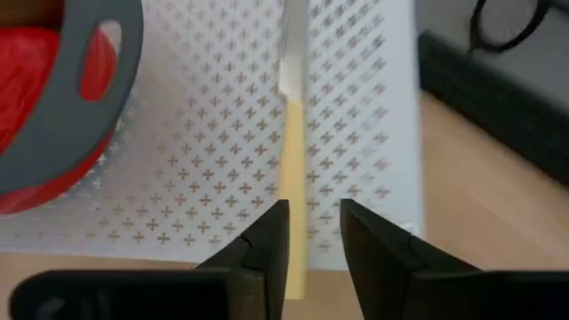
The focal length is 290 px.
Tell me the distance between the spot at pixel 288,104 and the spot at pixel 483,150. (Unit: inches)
Roughly 9.4 inches
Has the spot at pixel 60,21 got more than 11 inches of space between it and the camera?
No
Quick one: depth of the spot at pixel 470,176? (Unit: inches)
Roughly 11.6 inches
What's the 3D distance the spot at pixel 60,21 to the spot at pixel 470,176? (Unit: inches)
Roughly 13.8 inches
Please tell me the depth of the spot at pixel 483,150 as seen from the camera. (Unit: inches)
Roughly 11.7 inches
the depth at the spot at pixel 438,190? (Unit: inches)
Roughly 11.6 inches
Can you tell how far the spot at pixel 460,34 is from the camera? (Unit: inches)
Roughly 46.7 inches
